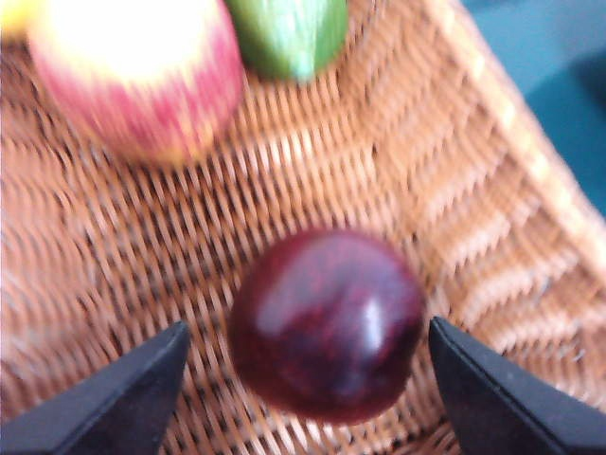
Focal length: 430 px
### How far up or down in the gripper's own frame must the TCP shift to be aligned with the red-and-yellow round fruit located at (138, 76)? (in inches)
It's 2.7 inches up in the gripper's frame.

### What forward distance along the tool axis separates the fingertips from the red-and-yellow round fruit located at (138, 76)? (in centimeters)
That'd be 3.9 centimeters.

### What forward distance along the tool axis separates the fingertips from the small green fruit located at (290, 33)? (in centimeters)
That'd be 7.8 centimeters.

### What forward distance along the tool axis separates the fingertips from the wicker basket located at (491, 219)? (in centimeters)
That'd be 4.2 centimeters.

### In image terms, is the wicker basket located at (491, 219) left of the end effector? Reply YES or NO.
NO

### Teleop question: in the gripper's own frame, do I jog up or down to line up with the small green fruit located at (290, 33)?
The gripper should go up.

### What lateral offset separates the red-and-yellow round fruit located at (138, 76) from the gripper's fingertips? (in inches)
Roughly 2.2 inches left.

